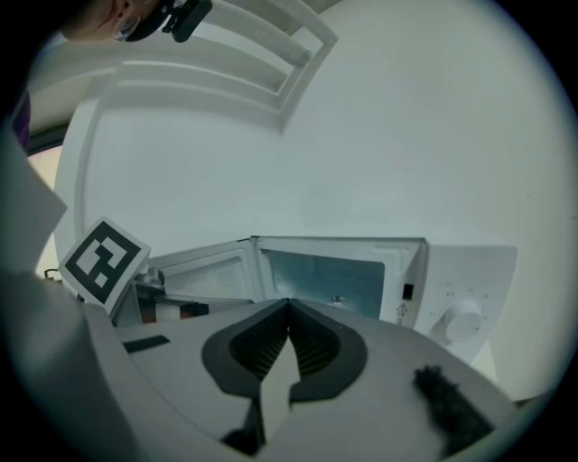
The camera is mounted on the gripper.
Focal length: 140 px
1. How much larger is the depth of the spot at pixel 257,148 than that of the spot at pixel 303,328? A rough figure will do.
approximately 53 cm
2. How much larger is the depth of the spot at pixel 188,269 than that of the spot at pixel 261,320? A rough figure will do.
approximately 15 cm
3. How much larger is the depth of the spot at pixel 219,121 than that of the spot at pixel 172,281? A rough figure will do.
approximately 27 cm
